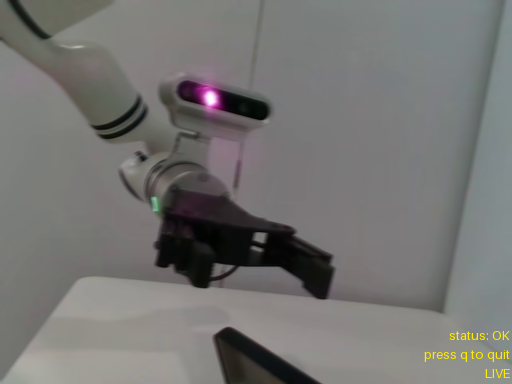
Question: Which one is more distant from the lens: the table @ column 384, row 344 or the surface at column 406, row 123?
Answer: That would be the surface at column 406, row 123.

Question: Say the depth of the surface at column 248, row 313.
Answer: Close to 66.6 cm.

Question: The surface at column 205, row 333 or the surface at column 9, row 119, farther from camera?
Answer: Looks like the surface at column 9, row 119.

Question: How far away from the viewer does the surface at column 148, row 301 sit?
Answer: Roughly 65.1 cm.

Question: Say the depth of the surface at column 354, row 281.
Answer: 79.3 cm from the camera.

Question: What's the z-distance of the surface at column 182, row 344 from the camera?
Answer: Estimated at 55.0 cm.

